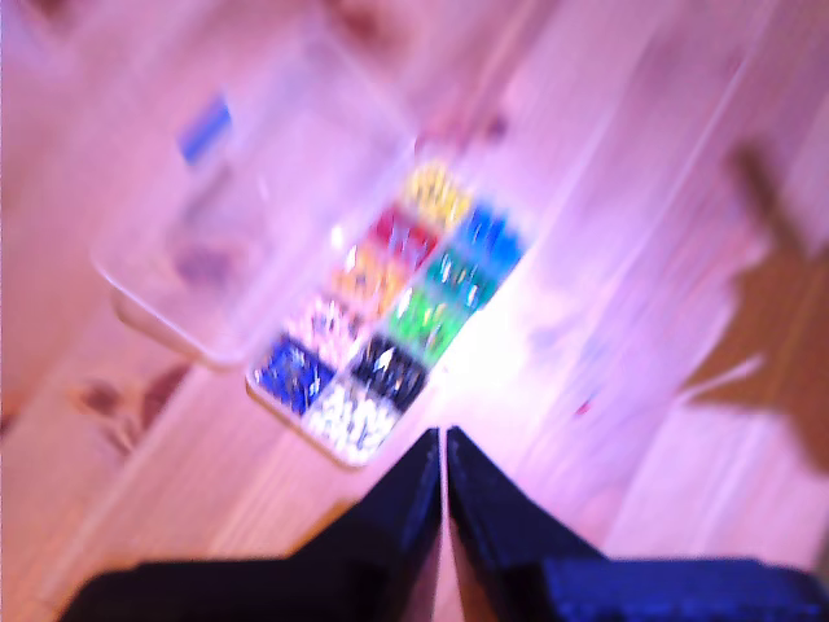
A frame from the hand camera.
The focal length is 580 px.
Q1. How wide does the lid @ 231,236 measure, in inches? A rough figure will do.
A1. around 3 in

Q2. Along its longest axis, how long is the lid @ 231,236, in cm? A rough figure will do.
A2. around 17 cm

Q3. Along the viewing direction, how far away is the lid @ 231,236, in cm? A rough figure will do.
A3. around 29 cm

